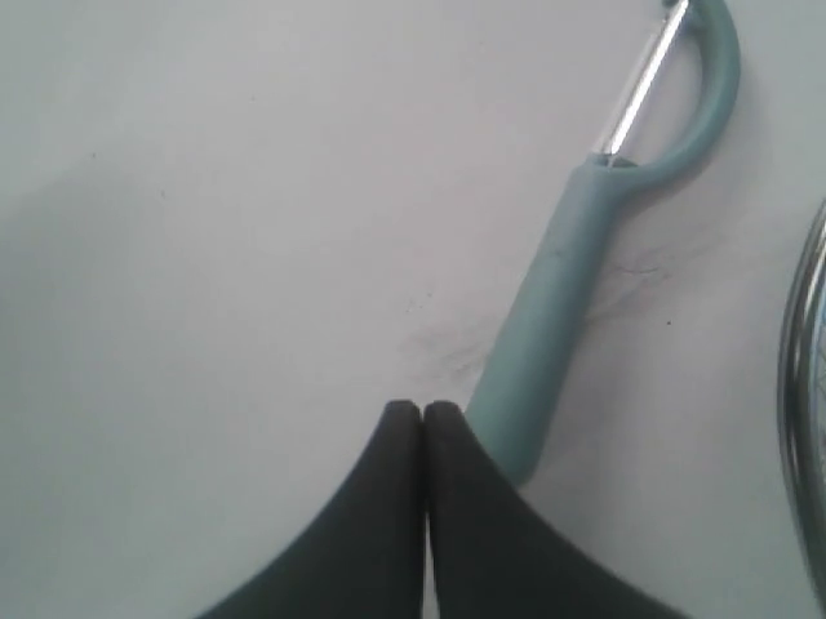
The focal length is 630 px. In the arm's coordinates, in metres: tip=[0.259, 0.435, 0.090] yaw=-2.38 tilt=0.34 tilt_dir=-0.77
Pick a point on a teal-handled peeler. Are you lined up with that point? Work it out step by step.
Teal-handled peeler: at (514, 399)
Going straight down, the gripper lands at: (415, 387)
Offset right in the picture ≈ 0.028 m
Offset up in the picture ≈ 0.001 m
Picture right, in the arm's axes = (cos(yaw), sin(yaw)) = (cos(-2.38), sin(-2.38)) = (-0.724, -0.690)
Picture up, in the arm's axes = (-sin(yaw), cos(yaw)) = (0.690, -0.724)
Move = offset right × picture right + offset up × picture up = 0.028 × (-0.724, -0.690) + 0.001 × (0.690, -0.724) = (-0.020, -0.020) m
Goal = tip + move = (0.259, 0.435) + (-0.020, -0.020) = (0.239, 0.415) m
Length of the move = √((-0.020)² + (-0.020)²) = 0.028 m
Lined up (within 0.02 m)? 0.028 ≥ 0.02, so no
